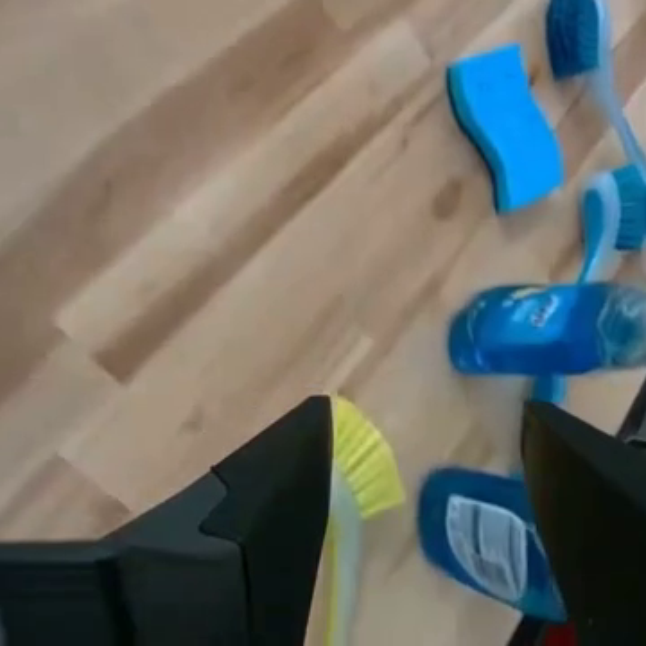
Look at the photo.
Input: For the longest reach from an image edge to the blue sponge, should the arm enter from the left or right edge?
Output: left
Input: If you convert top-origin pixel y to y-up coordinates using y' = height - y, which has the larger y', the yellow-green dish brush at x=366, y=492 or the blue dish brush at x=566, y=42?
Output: the blue dish brush
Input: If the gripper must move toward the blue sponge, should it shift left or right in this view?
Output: right
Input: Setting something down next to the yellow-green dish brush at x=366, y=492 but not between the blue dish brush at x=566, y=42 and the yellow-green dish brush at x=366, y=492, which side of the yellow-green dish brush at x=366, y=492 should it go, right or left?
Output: left
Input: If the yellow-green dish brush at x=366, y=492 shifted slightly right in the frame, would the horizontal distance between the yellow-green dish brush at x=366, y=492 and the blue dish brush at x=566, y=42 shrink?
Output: yes
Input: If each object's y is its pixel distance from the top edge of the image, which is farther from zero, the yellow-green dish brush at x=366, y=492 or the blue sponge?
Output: the yellow-green dish brush
